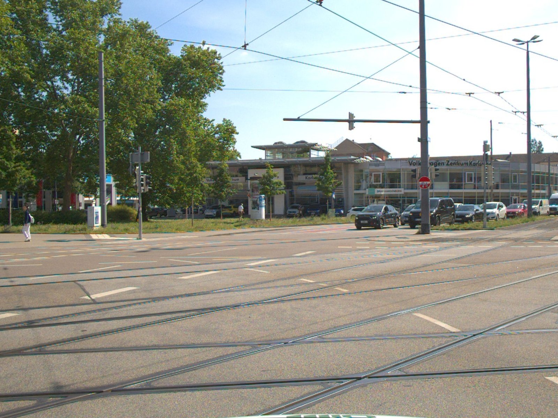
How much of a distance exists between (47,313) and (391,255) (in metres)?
10.9

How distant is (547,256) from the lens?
624 inches

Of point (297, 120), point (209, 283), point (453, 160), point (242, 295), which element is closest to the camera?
point (242, 295)

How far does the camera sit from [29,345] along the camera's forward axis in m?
6.55

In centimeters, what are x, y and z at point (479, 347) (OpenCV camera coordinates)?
(214, 141, 594)

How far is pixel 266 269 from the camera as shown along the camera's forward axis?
1390 cm

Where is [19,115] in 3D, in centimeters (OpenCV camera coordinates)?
(-1848, -638, 4088)

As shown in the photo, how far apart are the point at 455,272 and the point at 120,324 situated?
7714mm

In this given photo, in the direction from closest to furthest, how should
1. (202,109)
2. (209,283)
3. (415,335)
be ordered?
(415,335)
(209,283)
(202,109)

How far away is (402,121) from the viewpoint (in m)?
28.1

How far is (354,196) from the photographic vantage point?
256 feet

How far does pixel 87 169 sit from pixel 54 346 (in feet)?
130

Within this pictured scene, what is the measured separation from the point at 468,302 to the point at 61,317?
6156 mm

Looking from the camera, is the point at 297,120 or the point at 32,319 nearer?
the point at 32,319

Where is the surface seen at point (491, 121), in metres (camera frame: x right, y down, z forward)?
(29.57, -11.64, 77.20)

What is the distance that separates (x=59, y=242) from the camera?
27.2 m

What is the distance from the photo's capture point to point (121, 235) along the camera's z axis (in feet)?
102

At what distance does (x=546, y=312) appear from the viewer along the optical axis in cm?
795

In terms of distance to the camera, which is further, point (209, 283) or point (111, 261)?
point (111, 261)

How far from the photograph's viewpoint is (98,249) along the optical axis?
22207 millimetres

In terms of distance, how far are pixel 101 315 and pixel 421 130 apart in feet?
72.4

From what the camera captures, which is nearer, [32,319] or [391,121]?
[32,319]

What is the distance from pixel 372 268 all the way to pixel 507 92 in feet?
38.9
